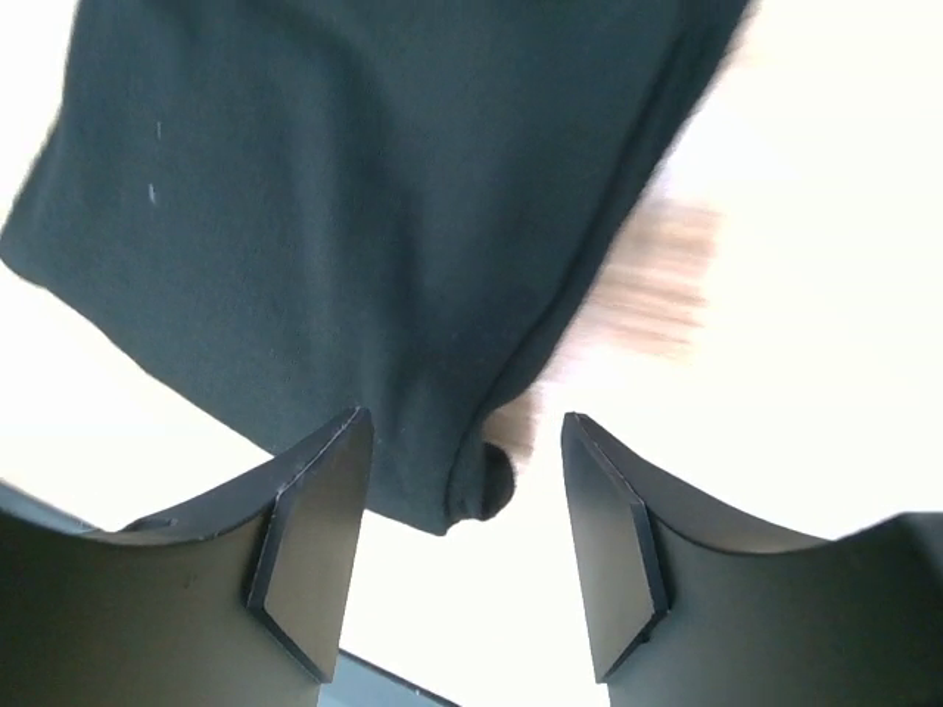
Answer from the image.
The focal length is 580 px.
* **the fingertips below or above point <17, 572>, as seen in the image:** above
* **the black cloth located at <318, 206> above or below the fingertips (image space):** above
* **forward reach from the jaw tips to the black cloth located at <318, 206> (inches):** 2.5
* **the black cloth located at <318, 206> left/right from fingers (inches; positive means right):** -1.7
